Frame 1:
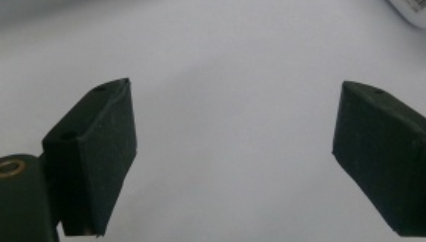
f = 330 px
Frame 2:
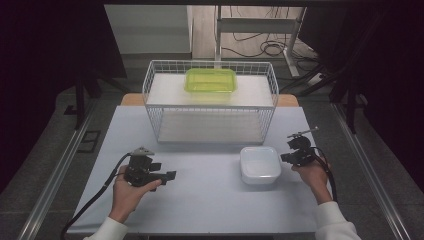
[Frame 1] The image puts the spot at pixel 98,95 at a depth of 0.09 m.
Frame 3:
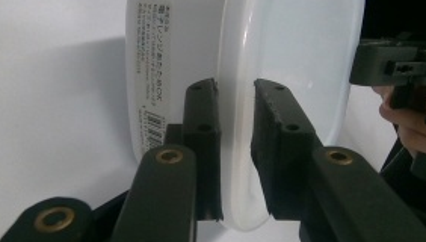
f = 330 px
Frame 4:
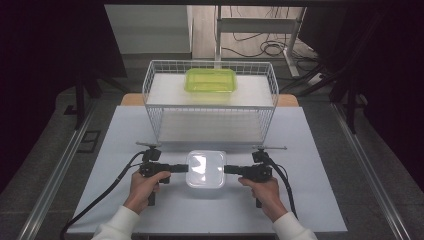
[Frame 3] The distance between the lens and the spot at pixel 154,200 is 0.06 m.
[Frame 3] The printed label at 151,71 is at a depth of 0.16 m.
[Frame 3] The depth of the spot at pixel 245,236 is 0.21 m.
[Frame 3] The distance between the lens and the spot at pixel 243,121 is 0.12 m.
